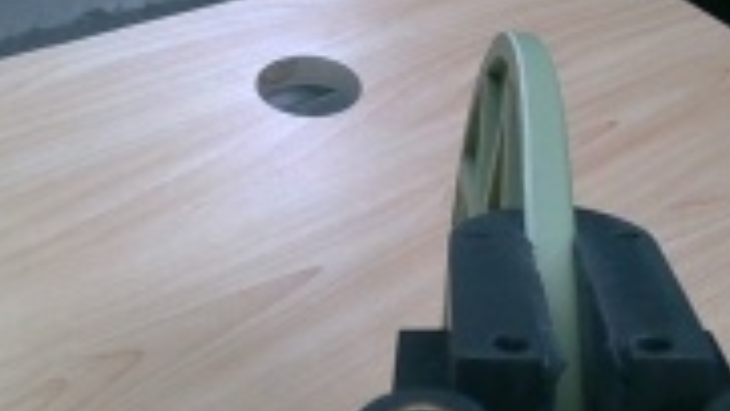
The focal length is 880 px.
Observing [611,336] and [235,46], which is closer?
[611,336]

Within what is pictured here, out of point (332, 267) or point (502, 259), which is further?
point (332, 267)

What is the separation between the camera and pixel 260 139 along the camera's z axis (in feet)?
1.286

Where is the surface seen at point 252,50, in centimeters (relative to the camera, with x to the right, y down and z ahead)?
(-5.4, -7.6, 44.3)

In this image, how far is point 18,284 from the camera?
321 mm

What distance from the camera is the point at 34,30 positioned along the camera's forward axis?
143.6cm

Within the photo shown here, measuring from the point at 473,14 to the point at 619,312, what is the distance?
420 mm

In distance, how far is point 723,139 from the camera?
0.418m

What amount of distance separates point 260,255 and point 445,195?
8.4 centimetres

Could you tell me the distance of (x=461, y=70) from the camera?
44.4 cm

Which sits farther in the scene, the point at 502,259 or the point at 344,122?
the point at 344,122

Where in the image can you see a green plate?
[522, 130]

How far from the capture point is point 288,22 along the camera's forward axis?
1.523ft

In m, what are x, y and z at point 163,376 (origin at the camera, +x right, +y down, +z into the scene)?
(-0.066, 0.057, 0.296)

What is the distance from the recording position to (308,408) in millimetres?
290

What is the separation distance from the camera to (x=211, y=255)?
0.338 m

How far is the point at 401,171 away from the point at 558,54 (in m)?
0.135

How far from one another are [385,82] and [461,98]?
38 millimetres
